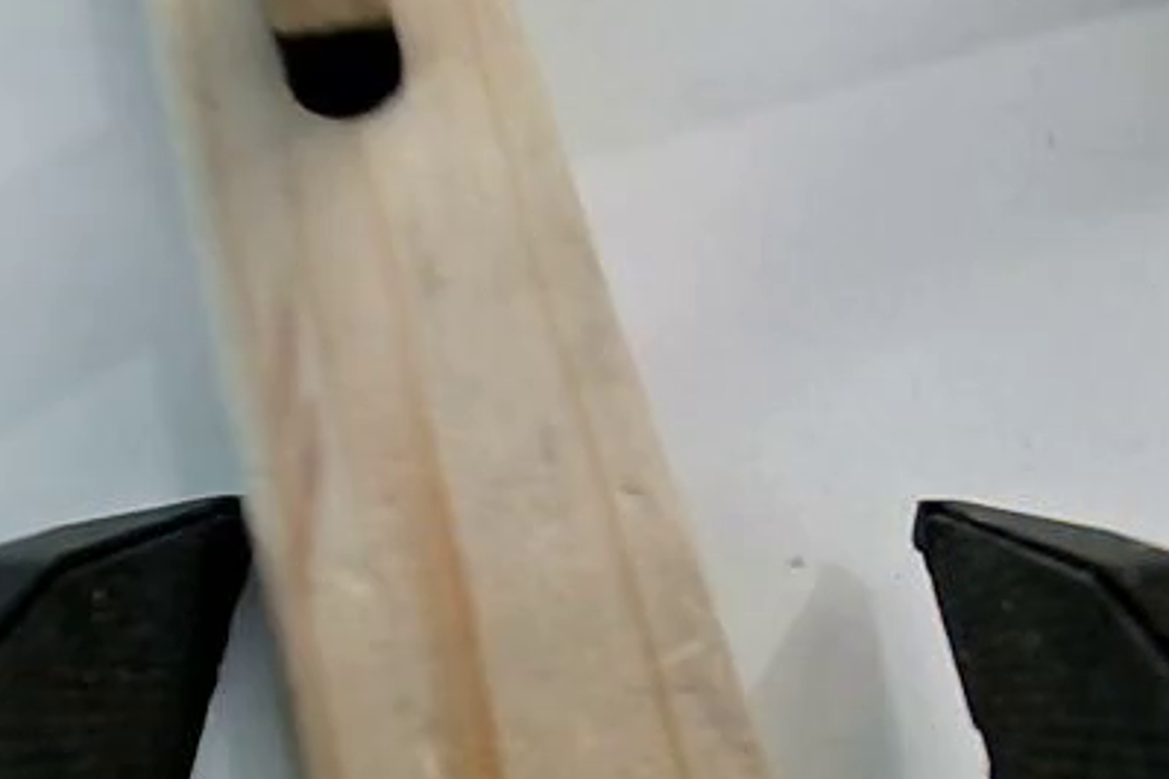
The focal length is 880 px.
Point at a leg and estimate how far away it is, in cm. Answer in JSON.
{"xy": [470, 575], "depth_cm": 8.1}
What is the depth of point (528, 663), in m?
0.079
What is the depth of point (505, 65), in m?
0.102
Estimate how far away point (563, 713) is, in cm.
7.9
